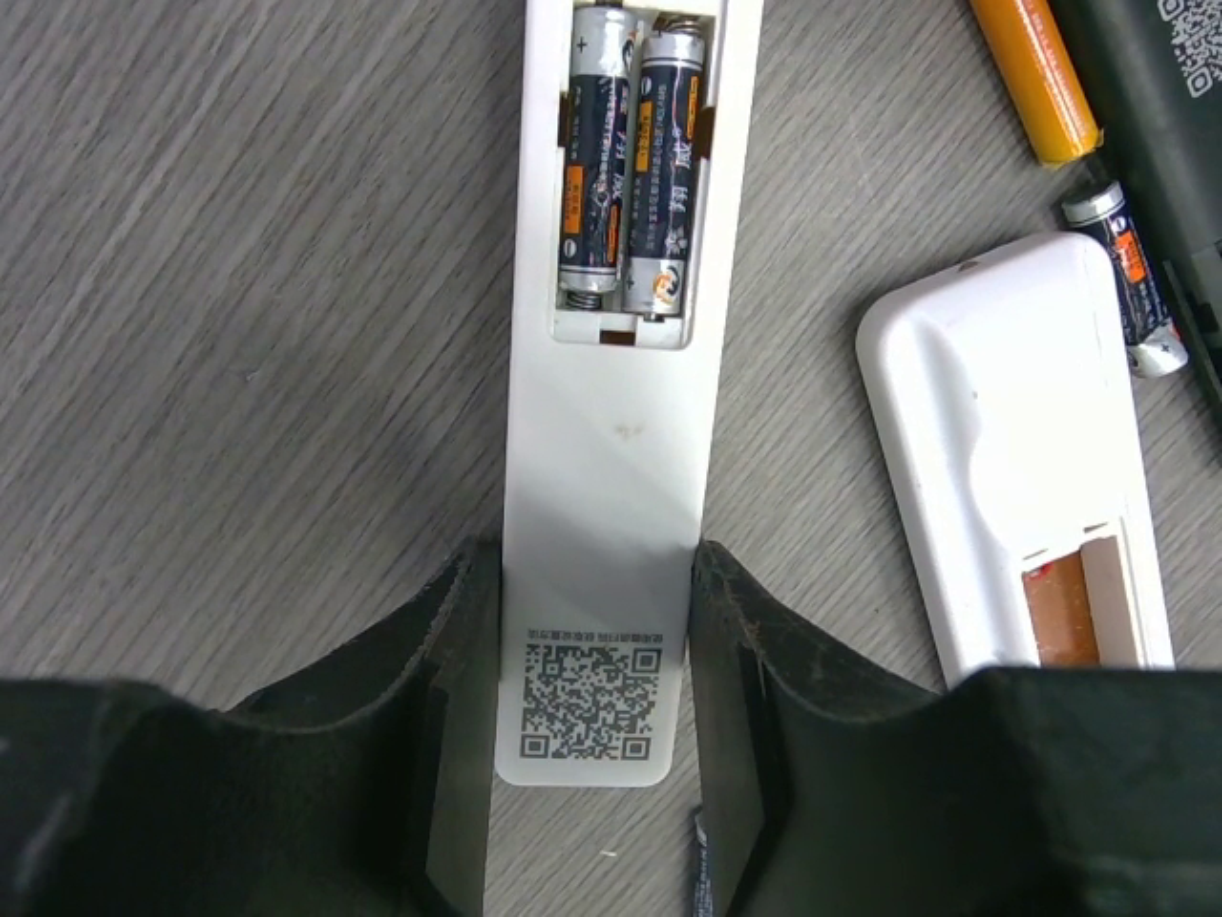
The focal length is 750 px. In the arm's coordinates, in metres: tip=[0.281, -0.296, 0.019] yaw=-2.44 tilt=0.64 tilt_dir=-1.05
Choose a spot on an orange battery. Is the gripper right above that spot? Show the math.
Orange battery: pixel (1020, 27)
Where the gripper would land: (595, 554)
Error right in the picture: about 0.076 m
Error up in the picture: about 0.097 m
Picture right, in the arm's axes = (cos(yaw), sin(yaw)) = (cos(-2.44), sin(-2.44)) = (-0.764, -0.645)
Picture up, in the arm's axes = (-sin(yaw), cos(yaw)) = (0.645, -0.764)
Move = error right * picture right + error up * picture up = 0.076 * (-0.764, -0.645) + 0.097 * (0.645, -0.764) = (0.005, -0.123) m
Goal = tip + move = (0.281, -0.296) + (0.005, -0.123) = (0.286, -0.419) m
Length of the move = sqrt(0.005^2 + (-0.123)^2) = 0.123 m
Lined up (within 0.02 m)? 0.123 >= 0.02, so no
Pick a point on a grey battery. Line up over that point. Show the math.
Grey battery: pixel (1096, 214)
Where the gripper would land: (595, 554)
Error right in the picture: about 0.097 m
Error up in the picture: about 0.065 m
Picture right, in the arm's axes = (cos(yaw), sin(yaw)) = (cos(-2.44), sin(-2.44)) = (-0.764, -0.645)
Picture up, in the arm's axes = (-sin(yaw), cos(yaw)) = (0.645, -0.764)
Move = error right * picture right + error up * picture up = 0.097 * (-0.764, -0.645) + 0.065 * (0.645, -0.764) = (-0.032, -0.112) m
Goal = tip + move = (0.281, -0.296) + (-0.032, -0.112) = (0.249, -0.408) m
Length of the move = sqrt((-0.032)^2 + (-0.112)^2) = 0.116 m
Lined up before moving (within 0.02 m)? 0.116 >= 0.02, so no
